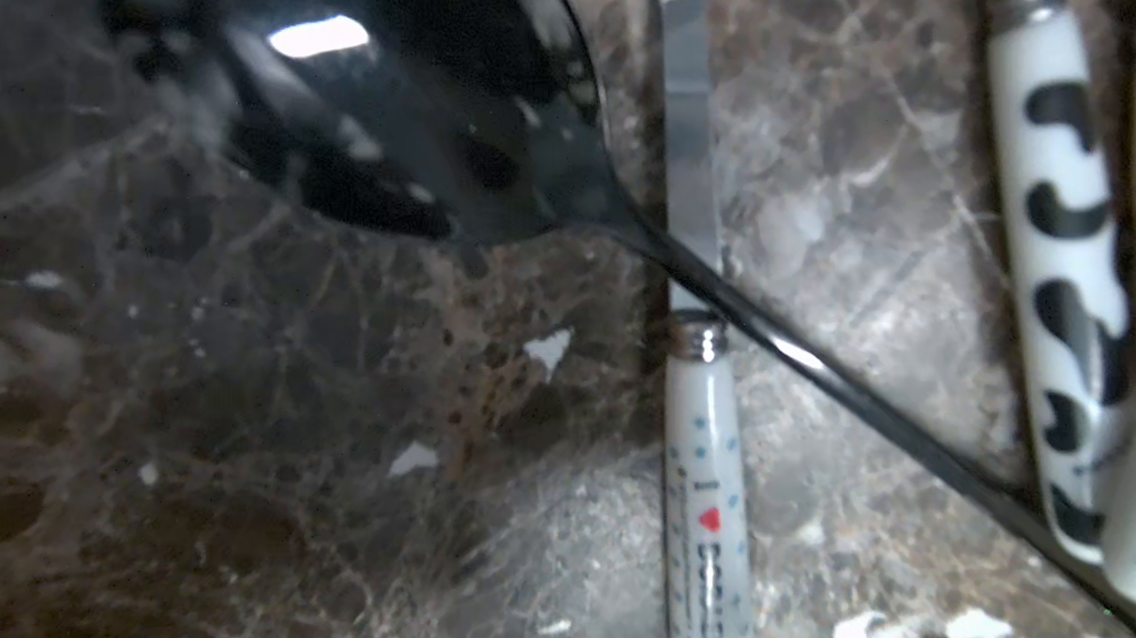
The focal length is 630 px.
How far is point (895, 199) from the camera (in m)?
0.095
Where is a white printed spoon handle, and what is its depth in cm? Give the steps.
Position in the image: (1045, 135)
Endpoints: (1034, 20), (1101, 529)
Size in the image = sqrt((1101 - 1034)^2 + (529 - 20)^2) = 513 px
Real size: about 7.3 cm
Distance = focal length * real size / size in the image = 630 * 7.3 / 513 = 9.0 cm
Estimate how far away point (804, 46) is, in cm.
8.6
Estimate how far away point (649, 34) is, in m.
0.084
